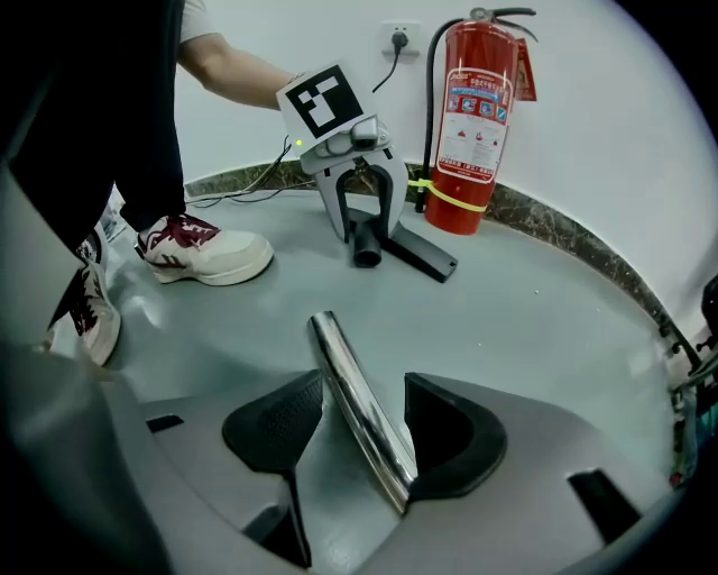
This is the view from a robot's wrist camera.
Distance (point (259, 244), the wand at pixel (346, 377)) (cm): 23.1
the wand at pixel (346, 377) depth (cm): 14.2
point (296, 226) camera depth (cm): 34.4
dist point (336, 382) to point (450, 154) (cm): 39.4
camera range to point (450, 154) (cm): 24.1
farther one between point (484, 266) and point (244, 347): point (484, 266)
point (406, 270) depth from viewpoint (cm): 25.5
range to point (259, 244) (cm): 23.8
